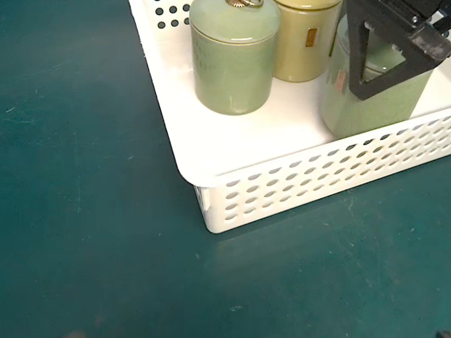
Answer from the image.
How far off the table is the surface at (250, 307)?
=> It's 0.0 cm up.
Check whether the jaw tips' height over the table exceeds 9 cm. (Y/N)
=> Y
